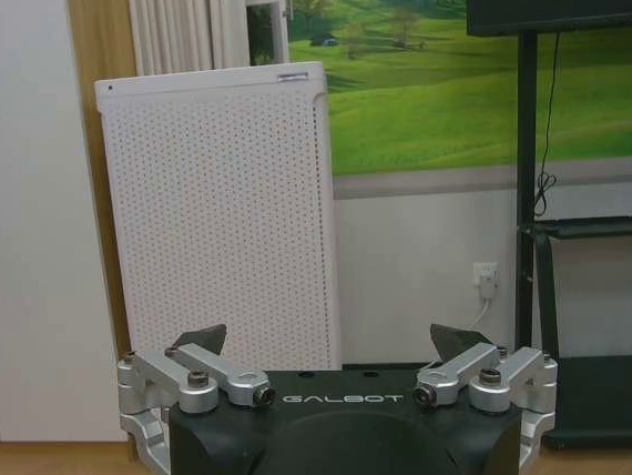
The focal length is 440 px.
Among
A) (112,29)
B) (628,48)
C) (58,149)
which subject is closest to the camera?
(58,149)

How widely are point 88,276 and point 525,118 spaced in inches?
53.14

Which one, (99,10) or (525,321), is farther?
(525,321)

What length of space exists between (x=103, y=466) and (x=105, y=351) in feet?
1.165

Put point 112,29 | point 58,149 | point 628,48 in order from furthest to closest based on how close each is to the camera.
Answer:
point 628,48
point 112,29
point 58,149

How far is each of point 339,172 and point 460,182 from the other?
42.1cm

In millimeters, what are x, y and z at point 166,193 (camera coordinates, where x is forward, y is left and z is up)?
(1066, 368, 107)

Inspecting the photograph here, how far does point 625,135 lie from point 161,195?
148.1cm

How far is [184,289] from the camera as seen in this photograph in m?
1.108

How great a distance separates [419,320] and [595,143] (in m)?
0.847

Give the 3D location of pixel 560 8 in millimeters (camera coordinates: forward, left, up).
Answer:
(1167, -655, 614)

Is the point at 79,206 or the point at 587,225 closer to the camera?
the point at 79,206

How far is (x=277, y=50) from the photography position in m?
1.487

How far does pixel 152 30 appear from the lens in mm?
1355

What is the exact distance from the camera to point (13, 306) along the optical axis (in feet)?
3.872

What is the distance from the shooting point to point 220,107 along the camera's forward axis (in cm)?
102.0

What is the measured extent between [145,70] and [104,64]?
0.179 m

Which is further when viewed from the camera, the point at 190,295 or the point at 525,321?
the point at 525,321

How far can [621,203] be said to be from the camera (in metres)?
1.497

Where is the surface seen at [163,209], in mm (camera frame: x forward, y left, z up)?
(1073, 379, 70)

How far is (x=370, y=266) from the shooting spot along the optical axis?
1.605 metres

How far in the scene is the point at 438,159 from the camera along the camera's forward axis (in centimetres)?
151.4

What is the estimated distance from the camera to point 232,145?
103.5cm
